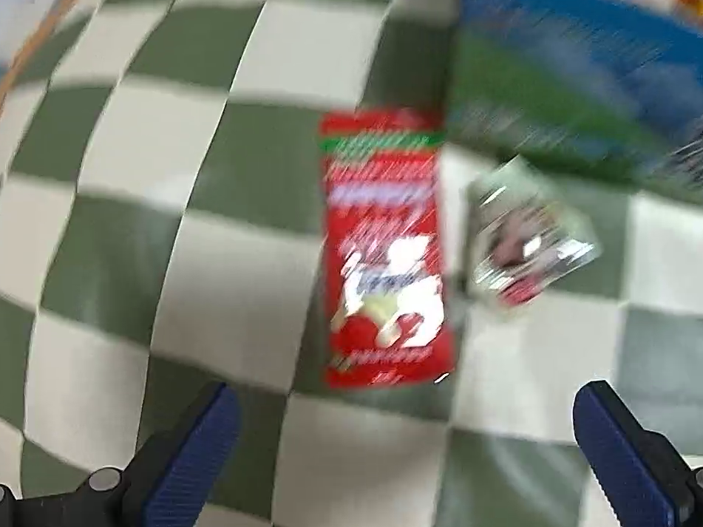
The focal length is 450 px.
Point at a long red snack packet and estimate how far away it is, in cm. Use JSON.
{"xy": [383, 250], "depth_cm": 20.6}
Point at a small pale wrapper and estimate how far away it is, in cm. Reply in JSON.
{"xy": [523, 236], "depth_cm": 19.7}
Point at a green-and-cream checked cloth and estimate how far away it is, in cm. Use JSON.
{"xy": [120, 214], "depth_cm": 21.2}
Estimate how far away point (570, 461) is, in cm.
18.8
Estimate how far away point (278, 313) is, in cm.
19.9
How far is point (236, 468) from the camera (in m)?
0.184
